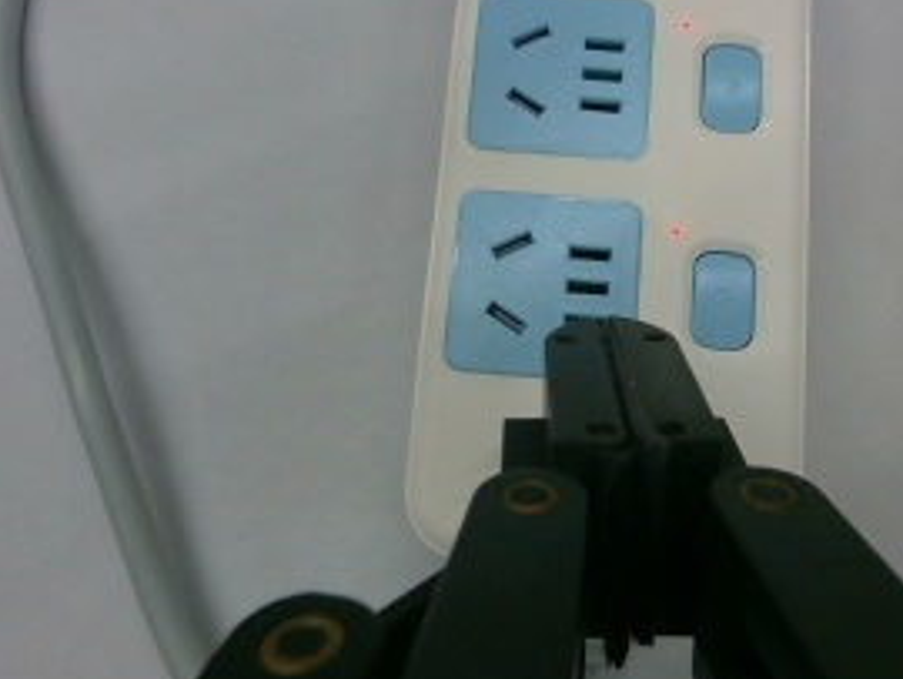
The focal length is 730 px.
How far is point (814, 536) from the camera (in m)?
0.066
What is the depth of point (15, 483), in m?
0.155
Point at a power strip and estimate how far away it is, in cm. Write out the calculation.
Location: (620, 185)
Edges: (436, 235), (804, 242)
Size in the image = √((804 − 436)² + (242 − 235)²) = 368 px
Real size ≈ 6.9 cm
Distance from the camera = focal length × real size ÷ size in the image = 730 × 6.9 ÷ 368 = 13.7 cm
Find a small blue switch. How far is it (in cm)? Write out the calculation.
Location: (724, 272)
Edges: (724, 252), (724, 349)
Size in the image = 349 − 252 = 97 px
Real size ≈ 1.8 cm
Distance from the camera = focal length × real size ÷ size in the image = 730 × 1.8 ÷ 97 = 13.5 cm
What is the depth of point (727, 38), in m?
0.142
